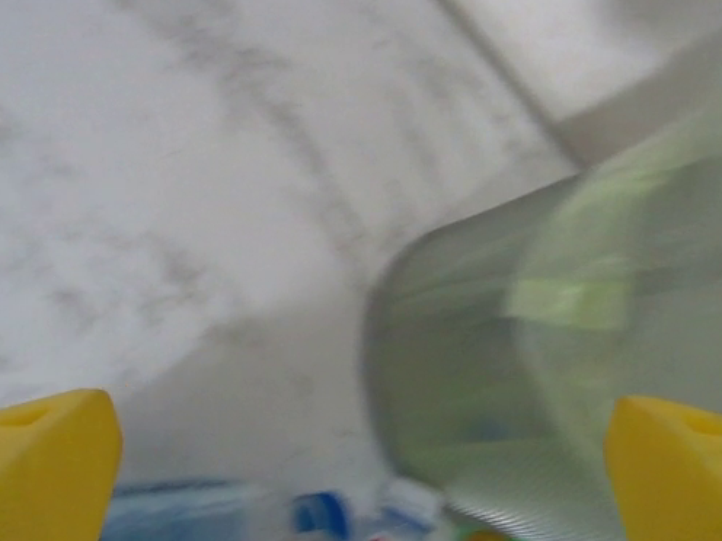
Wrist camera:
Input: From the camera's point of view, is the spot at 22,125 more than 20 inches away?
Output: No.
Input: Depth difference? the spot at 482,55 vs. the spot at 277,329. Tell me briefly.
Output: I'd say 7.0 inches.
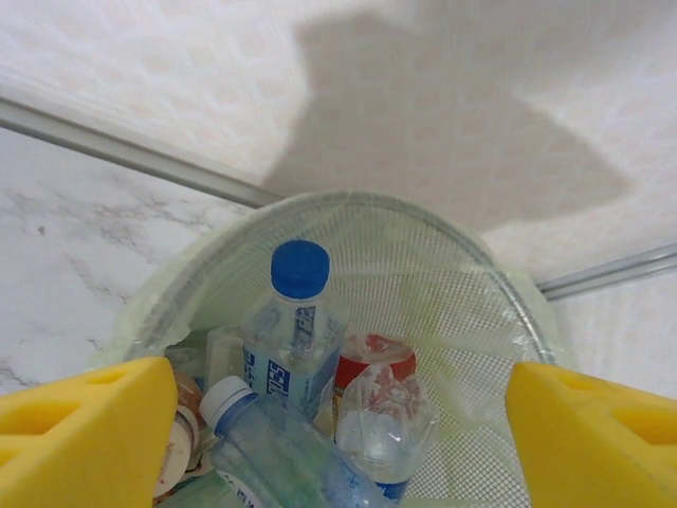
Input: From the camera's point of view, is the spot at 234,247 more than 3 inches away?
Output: Yes.
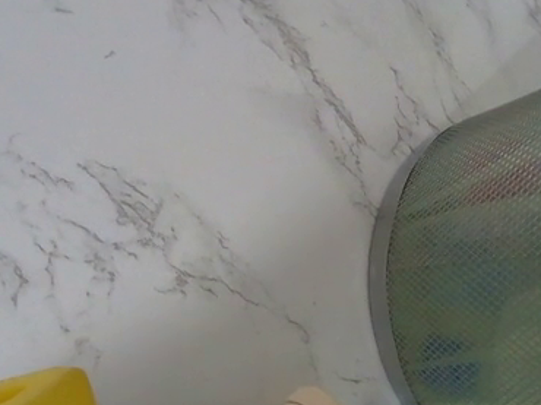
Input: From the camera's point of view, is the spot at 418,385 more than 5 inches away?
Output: Yes.
